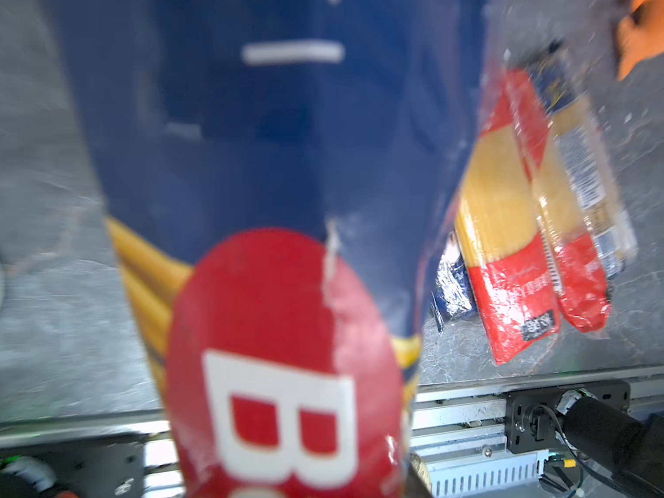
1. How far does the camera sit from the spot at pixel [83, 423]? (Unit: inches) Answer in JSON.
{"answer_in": 9.8}
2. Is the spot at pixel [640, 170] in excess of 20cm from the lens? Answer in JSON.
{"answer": true}
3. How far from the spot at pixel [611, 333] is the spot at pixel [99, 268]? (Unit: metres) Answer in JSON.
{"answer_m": 0.626}
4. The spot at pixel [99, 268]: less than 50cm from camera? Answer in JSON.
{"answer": true}
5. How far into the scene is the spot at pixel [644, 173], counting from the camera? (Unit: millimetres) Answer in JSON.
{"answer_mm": 436}
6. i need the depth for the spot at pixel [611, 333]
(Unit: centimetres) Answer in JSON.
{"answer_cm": 44.0}
